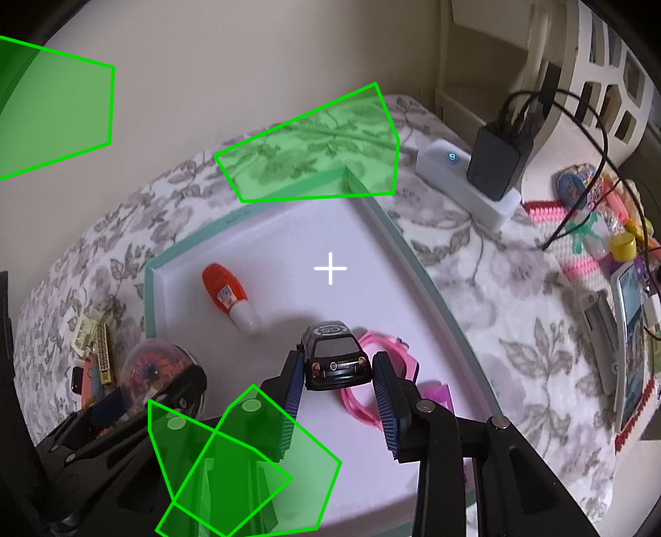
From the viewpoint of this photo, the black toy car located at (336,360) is 112 mm away.
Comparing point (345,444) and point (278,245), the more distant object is point (278,245).
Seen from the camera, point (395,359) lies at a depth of 172 mm.
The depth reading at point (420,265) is 175 mm.
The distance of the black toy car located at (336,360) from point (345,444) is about 88 mm.
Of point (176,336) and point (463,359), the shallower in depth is point (463,359).
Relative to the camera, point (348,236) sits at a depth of 225 mm.
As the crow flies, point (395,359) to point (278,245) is 143 mm.
